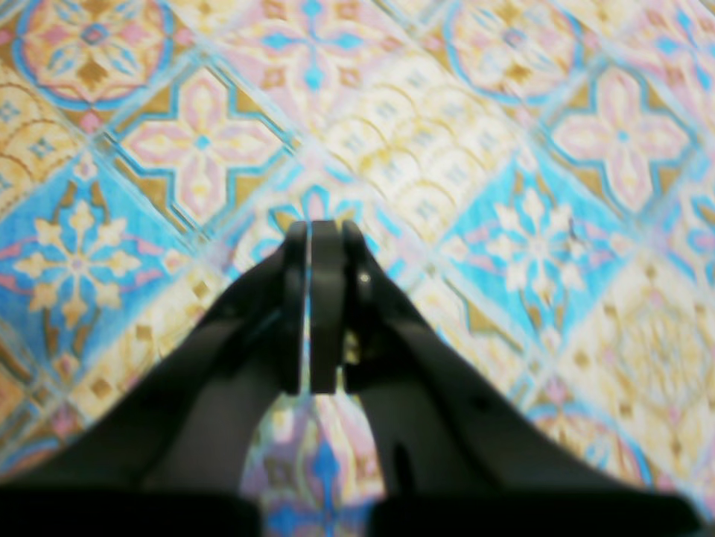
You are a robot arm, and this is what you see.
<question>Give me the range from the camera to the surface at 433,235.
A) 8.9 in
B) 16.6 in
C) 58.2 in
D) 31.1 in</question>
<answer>A</answer>
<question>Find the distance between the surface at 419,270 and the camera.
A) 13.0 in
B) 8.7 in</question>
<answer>B</answer>
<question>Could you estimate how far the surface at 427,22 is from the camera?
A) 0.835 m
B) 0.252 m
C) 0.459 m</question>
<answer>B</answer>
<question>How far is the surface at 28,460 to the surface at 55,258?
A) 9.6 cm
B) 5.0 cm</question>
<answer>A</answer>
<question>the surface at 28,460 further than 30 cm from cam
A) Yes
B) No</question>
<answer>B</answer>
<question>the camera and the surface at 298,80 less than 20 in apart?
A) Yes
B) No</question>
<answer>A</answer>
